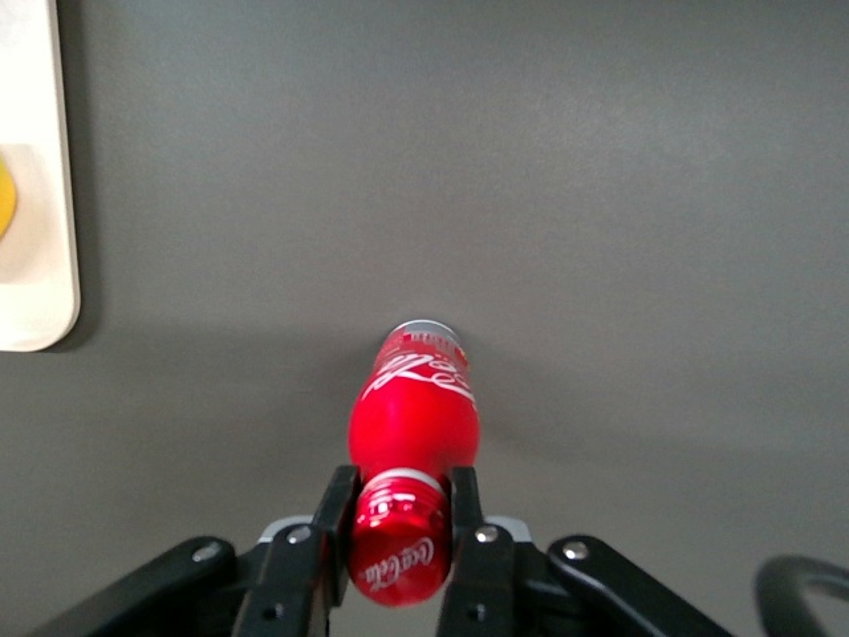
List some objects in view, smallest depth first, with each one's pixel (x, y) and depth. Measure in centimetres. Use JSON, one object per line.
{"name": "yellow object", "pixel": [7, 186], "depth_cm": 28.3}
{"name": "white cutting board", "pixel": [39, 274], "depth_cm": 29.9}

